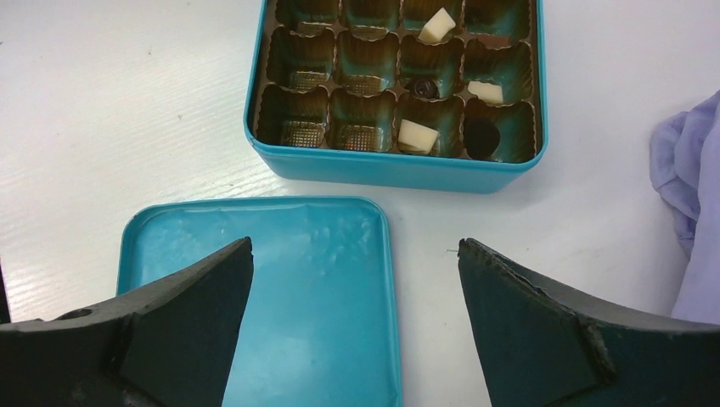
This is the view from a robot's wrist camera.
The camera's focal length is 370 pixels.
> If the gripper moves 4 cm in the direction it points, is it still short of the purple cloth at (686,137), or not?
Yes.
> How far do I need to slide sideways to line up with the purple cloth at (686,137), in cm? A rough figure will do. Digits only. Use signs: + is right.
22
